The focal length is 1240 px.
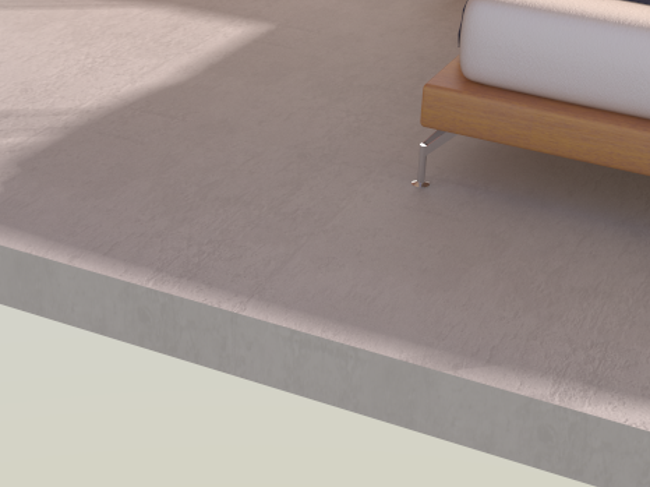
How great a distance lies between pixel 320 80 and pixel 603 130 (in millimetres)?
1287

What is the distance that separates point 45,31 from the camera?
14.9ft

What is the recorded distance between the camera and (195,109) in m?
3.95

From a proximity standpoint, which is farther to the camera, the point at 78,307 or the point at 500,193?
the point at 500,193

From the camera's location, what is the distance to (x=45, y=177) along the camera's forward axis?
3462 mm

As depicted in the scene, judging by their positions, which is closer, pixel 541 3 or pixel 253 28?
pixel 541 3

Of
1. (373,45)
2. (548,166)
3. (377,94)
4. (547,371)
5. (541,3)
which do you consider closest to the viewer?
(547,371)

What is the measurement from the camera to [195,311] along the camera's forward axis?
293 centimetres

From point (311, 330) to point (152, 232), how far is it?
1.98 feet

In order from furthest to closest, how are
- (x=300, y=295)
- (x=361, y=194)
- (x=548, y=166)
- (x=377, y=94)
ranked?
(x=377, y=94) → (x=548, y=166) → (x=361, y=194) → (x=300, y=295)

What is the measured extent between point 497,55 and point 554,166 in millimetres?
521

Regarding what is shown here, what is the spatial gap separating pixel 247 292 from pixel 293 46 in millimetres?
1767

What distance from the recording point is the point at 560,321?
114 inches

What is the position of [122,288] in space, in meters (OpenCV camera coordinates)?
(-0.49, 0.11, 3.00)

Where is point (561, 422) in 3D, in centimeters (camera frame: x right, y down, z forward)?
(50, 38, 263)

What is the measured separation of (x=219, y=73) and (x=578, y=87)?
57.1 inches

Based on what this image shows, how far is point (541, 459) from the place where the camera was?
2690mm

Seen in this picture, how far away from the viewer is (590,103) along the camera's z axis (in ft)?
10.7

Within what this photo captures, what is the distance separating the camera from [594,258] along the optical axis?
3188 mm

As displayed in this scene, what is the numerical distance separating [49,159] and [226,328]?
0.96 m

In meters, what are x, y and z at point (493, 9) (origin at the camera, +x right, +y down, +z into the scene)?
(0.45, -0.63, 3.27)

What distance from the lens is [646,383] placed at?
2699mm

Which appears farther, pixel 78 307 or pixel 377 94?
pixel 377 94
